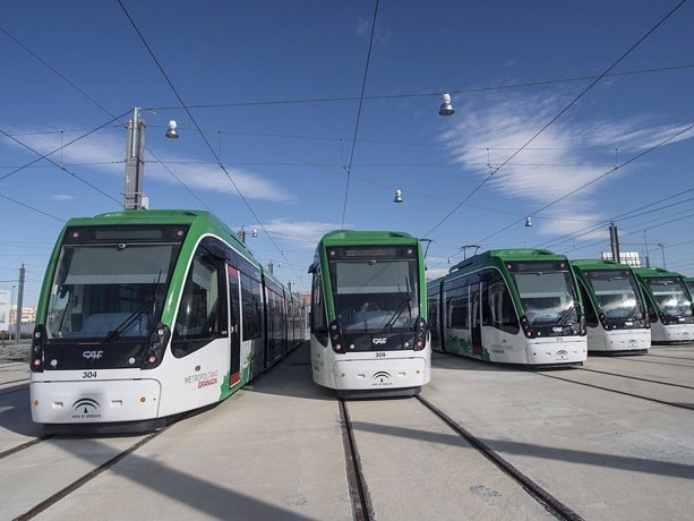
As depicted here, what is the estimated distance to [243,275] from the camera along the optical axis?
11524 millimetres

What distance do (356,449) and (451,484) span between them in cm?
158

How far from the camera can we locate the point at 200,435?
7.21 meters

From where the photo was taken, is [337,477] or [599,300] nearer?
[337,477]

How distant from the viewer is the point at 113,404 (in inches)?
270

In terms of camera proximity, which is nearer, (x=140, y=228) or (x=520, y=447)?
(x=520, y=447)

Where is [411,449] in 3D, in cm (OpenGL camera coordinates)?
(74, -217, -618)

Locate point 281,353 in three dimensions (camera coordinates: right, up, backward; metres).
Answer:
(-2.38, -3.38, -19.40)

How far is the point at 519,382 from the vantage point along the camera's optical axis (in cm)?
1162

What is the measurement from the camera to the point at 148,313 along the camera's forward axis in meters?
7.26

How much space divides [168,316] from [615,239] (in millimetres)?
35258

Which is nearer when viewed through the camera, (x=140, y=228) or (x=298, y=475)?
(x=298, y=475)

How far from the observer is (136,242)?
7.81 meters

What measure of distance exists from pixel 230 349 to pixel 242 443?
9.75 ft

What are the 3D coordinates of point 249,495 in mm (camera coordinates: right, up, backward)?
(-853, -2059, -4700)

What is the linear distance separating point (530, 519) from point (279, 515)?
1915 millimetres

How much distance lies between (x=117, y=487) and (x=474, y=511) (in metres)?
3.25

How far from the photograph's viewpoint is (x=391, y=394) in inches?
381

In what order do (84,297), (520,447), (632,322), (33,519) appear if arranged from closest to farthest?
(33,519), (520,447), (84,297), (632,322)

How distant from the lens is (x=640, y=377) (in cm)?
1157

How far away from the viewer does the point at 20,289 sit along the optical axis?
4354 centimetres

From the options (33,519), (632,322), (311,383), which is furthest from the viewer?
(632,322)

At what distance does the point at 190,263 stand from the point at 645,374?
10295mm
